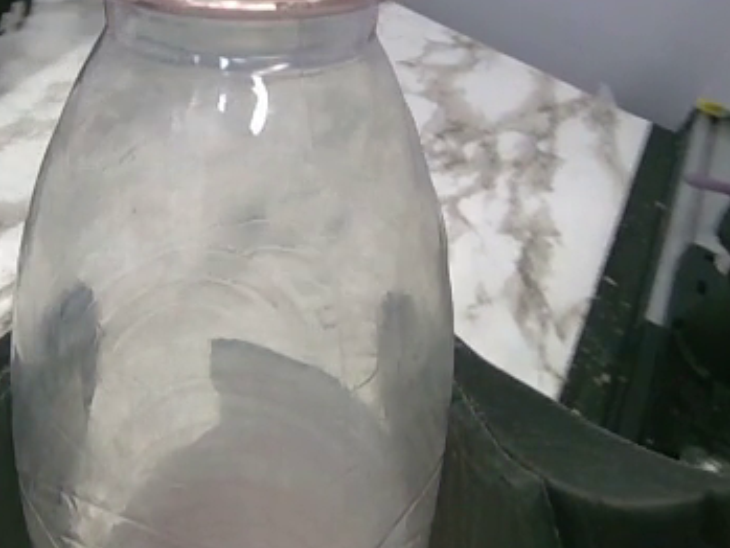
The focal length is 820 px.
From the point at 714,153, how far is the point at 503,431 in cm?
67.8

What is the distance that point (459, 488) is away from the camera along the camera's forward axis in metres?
0.095

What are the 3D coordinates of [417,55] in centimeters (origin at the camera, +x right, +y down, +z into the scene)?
(4.3, -18.2, 67.9)

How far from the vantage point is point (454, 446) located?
97 mm

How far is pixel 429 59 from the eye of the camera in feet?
2.229

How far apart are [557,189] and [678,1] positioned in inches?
8.86

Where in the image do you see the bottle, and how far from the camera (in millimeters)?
(229, 371), 82 millimeters

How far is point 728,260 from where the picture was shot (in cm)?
50.1

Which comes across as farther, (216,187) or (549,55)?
(549,55)

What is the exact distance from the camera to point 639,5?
0.709m

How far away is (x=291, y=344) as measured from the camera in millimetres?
82

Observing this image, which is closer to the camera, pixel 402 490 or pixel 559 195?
pixel 402 490

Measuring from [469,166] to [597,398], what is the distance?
192 mm

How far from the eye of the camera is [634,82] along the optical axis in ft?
2.466

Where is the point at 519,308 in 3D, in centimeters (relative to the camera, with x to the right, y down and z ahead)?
(9.3, 2.0, 51.3)

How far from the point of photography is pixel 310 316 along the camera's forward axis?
0.271 feet

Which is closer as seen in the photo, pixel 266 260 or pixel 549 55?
pixel 266 260
